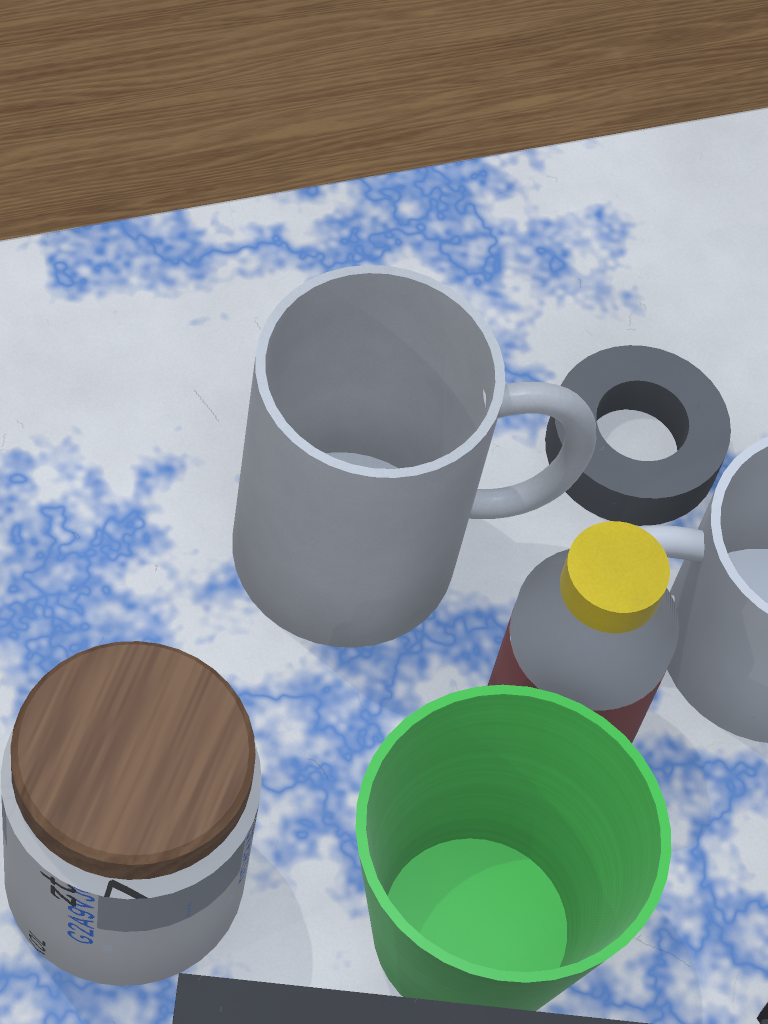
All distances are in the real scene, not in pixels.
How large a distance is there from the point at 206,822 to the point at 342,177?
4.079 ft

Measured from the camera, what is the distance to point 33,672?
2.751 feet

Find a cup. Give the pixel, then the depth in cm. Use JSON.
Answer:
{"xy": [507, 846], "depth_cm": 82.3}

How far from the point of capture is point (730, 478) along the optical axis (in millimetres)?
812

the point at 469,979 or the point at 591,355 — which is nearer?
the point at 469,979

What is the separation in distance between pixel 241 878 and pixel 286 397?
0.160 metres

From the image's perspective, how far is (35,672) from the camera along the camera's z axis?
83.9cm

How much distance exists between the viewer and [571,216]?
95.2 centimetres

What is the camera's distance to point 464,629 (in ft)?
2.834

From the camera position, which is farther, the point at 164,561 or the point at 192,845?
the point at 164,561

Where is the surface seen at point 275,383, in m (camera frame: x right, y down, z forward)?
(-0.034, -0.040, 0.821)

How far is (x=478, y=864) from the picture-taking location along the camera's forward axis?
819mm

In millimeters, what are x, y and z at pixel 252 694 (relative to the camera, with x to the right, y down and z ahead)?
(-42, 59, 843)

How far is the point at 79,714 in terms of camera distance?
0.726m

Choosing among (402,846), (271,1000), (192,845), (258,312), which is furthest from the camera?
(258,312)

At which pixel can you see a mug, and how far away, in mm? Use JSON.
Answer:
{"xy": [382, 407], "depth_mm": 860}

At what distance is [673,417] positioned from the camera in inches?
35.59

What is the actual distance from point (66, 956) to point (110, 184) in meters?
1.177

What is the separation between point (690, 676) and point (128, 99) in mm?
1171
